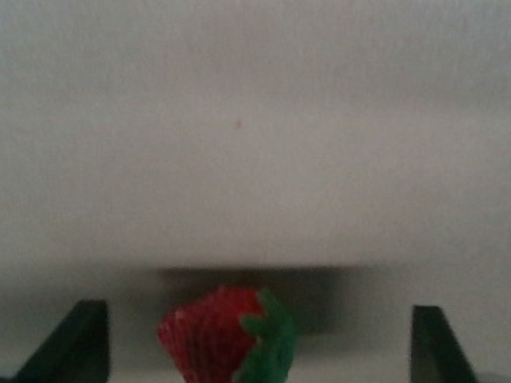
Q: how far are the fingertips from the strawberry @ (228, 341) in centimetres?
2.1 cm
